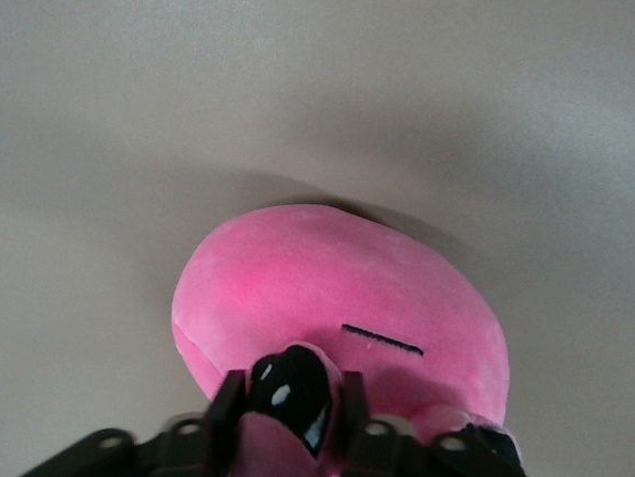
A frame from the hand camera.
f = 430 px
What distance is the spot at (604,124) from the camera at, in cm?
Answer: 25.7 cm.
I need to know if the spot at (226,79) is closer than 12 cm to the camera. (yes/no)
Answer: No.
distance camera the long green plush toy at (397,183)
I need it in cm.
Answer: Not in frame.
